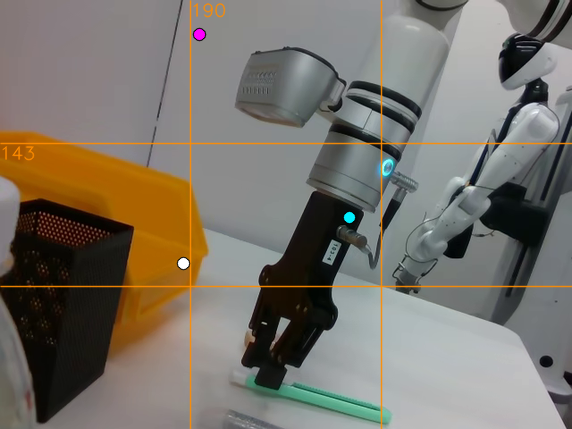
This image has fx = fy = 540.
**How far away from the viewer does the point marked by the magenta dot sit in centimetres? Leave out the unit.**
81.1

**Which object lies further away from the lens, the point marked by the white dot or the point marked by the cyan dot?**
point marked by the white dot

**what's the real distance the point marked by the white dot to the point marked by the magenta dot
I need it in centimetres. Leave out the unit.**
45.9

